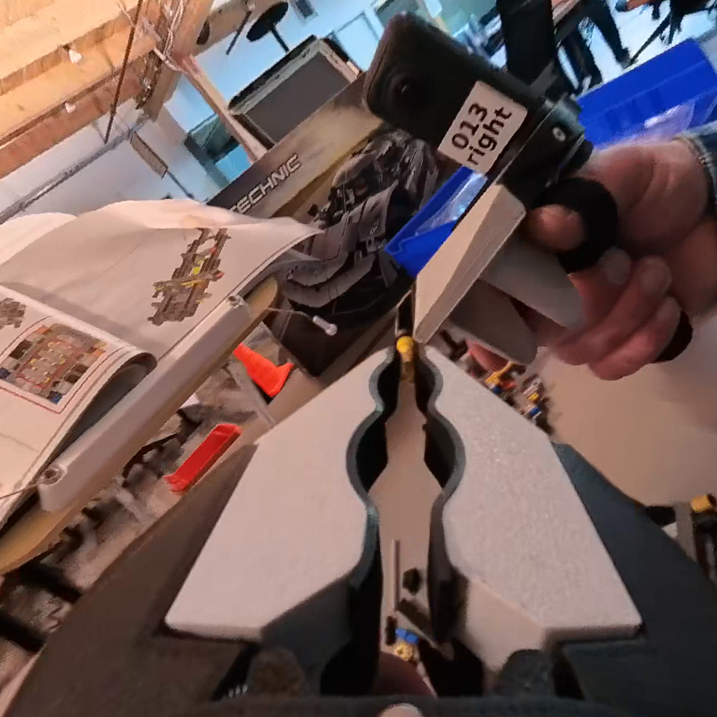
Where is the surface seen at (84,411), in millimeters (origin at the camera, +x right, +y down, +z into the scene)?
(-180, 38, 343)

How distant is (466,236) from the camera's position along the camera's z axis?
0.163 metres

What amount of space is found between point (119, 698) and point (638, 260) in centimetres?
22.9

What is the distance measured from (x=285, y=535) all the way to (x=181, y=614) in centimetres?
1.8

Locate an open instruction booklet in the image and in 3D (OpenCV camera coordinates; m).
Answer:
(17,324), at (-0.244, -0.022, 0.383)

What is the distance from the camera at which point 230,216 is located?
1.884 ft

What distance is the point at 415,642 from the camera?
0.838 ft

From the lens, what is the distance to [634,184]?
0.661 ft

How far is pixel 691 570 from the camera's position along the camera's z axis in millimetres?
63

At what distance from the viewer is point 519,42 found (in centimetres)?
218.4

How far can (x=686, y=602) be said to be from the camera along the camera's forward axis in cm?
5.9

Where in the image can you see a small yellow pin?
(405, 346)

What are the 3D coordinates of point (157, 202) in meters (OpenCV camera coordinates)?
(-0.216, -0.167, 0.577)

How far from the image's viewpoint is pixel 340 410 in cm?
10.5
